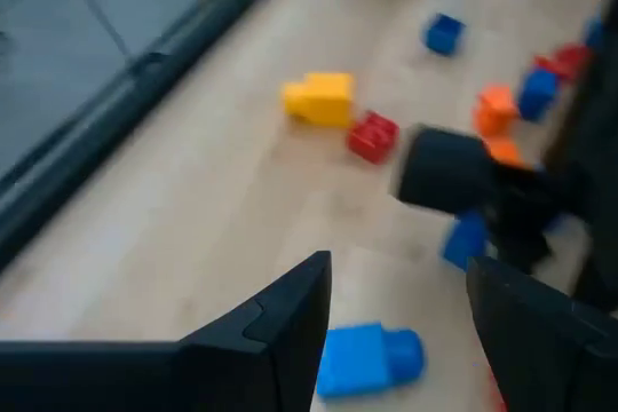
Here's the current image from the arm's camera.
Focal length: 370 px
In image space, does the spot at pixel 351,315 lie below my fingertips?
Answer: Yes.
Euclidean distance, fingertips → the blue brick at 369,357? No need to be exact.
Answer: 10 cm.
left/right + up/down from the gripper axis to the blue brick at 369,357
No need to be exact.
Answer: 1 cm left, 8 cm down.
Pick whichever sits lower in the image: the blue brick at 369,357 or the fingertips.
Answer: The blue brick at 369,357.
